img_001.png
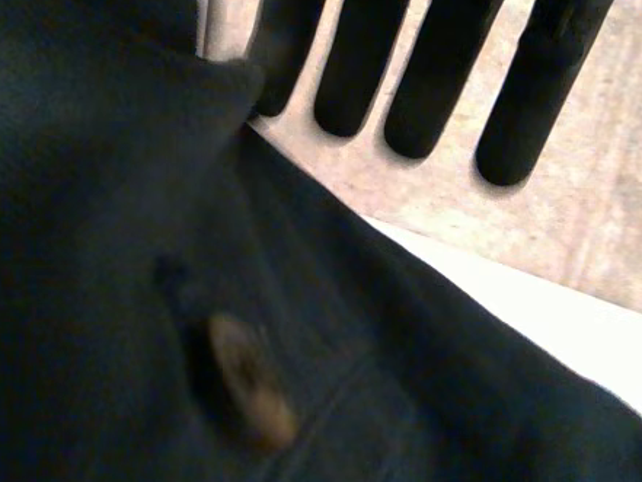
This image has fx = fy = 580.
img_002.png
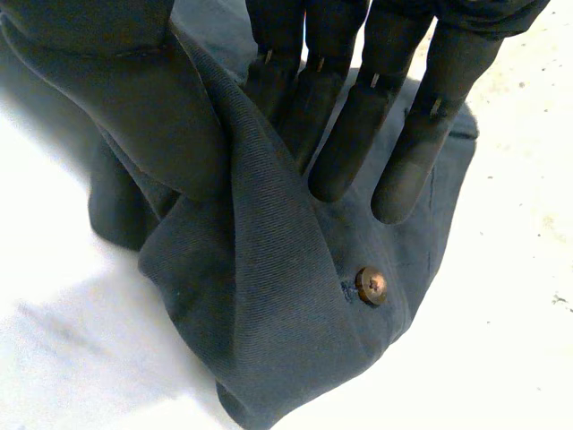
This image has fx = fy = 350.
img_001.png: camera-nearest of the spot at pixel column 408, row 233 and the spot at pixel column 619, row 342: the spot at pixel column 619, row 342
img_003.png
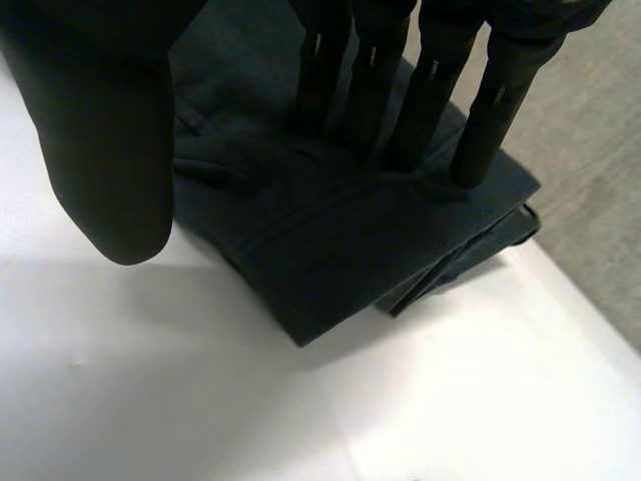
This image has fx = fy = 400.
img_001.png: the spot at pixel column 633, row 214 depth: 0.533 m
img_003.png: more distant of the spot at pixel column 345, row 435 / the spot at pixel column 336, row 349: the spot at pixel column 336, row 349
